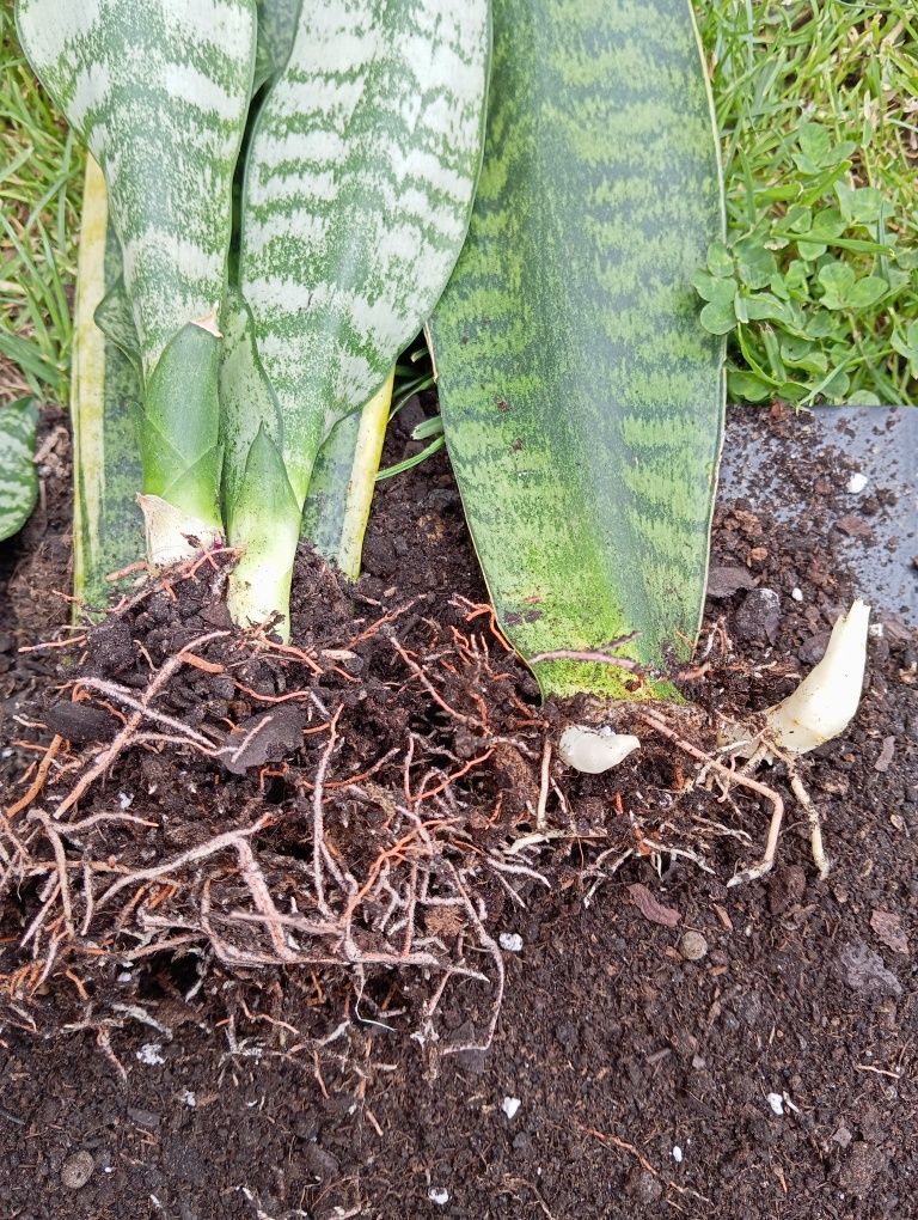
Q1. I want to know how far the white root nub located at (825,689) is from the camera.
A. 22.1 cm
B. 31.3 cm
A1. B

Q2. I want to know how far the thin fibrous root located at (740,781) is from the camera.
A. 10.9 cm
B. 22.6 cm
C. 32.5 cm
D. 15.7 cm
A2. C

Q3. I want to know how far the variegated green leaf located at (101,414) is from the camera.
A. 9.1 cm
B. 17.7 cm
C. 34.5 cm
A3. C

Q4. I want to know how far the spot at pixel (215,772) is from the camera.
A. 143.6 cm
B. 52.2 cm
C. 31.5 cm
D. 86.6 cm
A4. C

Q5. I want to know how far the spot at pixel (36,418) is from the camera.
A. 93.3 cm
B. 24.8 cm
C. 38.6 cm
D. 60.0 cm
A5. C

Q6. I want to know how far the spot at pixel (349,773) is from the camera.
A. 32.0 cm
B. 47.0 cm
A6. A

